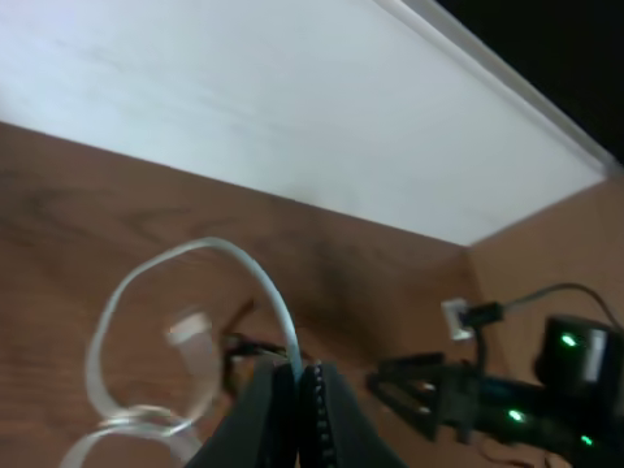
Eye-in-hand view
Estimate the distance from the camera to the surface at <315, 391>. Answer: approximately 8.1 cm
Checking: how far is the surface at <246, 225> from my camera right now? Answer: approximately 66.8 cm
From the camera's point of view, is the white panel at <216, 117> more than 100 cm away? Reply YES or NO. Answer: NO
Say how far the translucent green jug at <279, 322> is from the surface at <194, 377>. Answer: I can't see the translucent green jug here.
